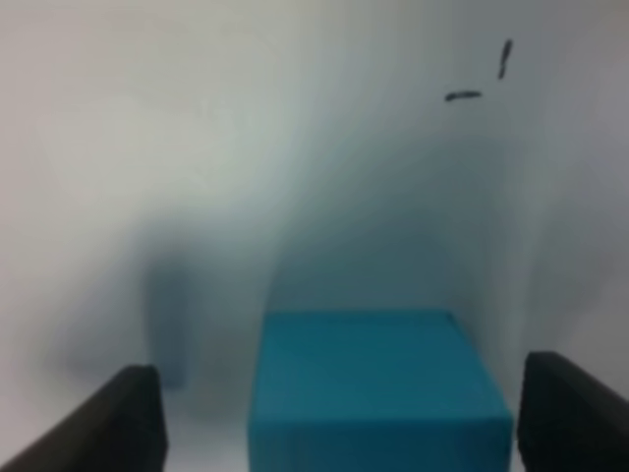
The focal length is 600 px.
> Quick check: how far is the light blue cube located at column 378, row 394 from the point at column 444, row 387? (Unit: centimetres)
~1.2 cm
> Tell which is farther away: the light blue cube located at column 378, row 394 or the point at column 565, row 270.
the point at column 565, row 270
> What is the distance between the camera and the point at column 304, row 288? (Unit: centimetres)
~13.6 cm
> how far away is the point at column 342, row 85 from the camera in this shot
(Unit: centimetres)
~12.4 cm
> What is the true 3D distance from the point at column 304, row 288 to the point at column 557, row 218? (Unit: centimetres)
~5.8 cm
